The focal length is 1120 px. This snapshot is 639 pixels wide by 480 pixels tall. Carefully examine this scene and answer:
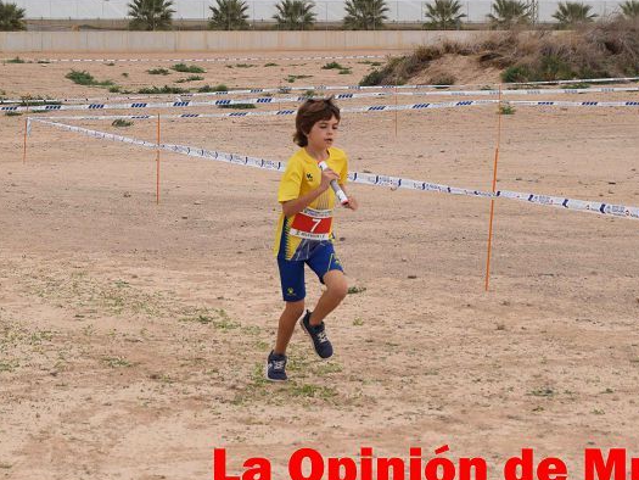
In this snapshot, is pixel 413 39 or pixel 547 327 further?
pixel 413 39

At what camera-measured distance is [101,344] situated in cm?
785

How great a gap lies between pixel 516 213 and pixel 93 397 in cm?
766

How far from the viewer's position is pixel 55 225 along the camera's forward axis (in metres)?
12.4

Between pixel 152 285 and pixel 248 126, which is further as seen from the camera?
pixel 248 126

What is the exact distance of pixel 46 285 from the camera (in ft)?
31.4

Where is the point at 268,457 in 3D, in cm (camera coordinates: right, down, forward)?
(-27, 112, 581)

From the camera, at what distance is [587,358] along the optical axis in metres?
7.59

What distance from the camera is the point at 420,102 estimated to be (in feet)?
92.4

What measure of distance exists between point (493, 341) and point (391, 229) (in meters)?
4.41

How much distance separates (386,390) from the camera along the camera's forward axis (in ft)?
22.7

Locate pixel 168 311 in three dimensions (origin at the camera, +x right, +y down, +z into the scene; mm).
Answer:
(-1202, 566, 8848)

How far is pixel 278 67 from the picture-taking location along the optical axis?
1666 inches

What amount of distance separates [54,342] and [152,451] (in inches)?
88.5

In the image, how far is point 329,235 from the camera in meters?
6.98

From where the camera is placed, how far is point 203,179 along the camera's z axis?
16.1m

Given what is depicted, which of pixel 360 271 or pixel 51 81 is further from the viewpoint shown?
pixel 51 81

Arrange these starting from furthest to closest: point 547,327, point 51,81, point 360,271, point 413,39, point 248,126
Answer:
point 413,39, point 51,81, point 248,126, point 360,271, point 547,327

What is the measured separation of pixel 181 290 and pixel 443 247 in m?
3.01

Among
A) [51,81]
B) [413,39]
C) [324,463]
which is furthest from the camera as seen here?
[413,39]

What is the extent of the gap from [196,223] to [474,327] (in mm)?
5053

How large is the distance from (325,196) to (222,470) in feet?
6.34

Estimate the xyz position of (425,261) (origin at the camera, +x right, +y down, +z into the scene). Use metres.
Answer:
(1.00, 0.20, 10.69)
